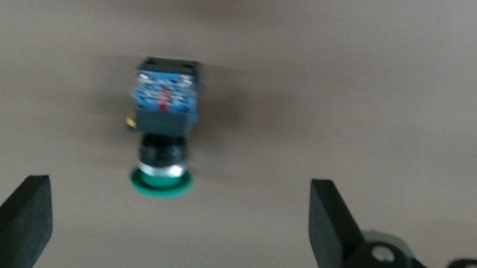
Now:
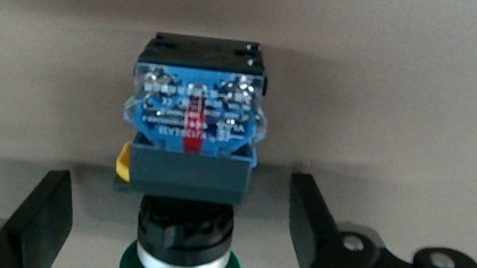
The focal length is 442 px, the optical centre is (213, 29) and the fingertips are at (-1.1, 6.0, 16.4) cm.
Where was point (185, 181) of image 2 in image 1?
[160, 125]
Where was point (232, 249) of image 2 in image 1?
[188, 161]
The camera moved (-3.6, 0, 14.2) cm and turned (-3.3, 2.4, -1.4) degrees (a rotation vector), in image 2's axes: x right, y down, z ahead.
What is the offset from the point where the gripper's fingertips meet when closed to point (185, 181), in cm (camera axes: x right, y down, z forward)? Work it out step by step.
Match in image 1: (160, 125)
Lens distortion: small
Corrected for the turn = (160, 125) rotated by (3.3, -2.4, 1.4) degrees = (140, 98)
Disparity in y = 98 − 181 = -83 px
Pixels from centre = 98 − 29 = 69 px
Depth = (focal length × move down − pixels from centre × move ahead) / disparity = (442 × 0 − 69 × 14.2) / (-83) = (0 − 979.8) / (-83) = -979.8 / (-83) = 11.8 cm
Right of the camera = (x − centre x) × depth / focal length = (185 − 213) × 11.8 / 442 = -0.7 cm
Down from the camera = (y − centre y) × depth / focal length = (181 − 29) × 11.8 / 442 = 4.1 cm
From the fingertips = (right, down, depth) − fingertips = (-0.7, 4.1, 11.8) − (-1.1, 6.0, 16.4) = (0.4, -1.9, -4.6) cm
If I closed now, would that point be between the fingertips? no
